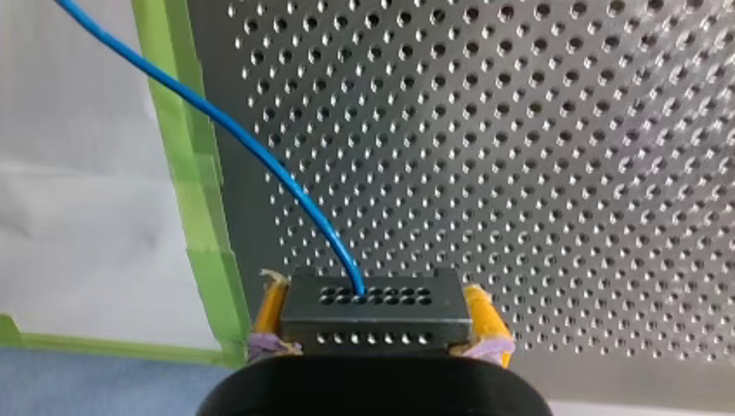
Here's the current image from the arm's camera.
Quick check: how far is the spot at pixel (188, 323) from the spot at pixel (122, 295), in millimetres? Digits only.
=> 68
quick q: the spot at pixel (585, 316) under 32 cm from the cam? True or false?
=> False.
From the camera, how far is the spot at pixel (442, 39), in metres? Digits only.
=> 0.322
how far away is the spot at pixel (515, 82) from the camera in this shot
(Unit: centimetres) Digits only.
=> 32.8
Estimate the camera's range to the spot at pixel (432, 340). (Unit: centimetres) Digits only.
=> 11.8
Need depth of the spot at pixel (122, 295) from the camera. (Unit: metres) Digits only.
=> 0.506
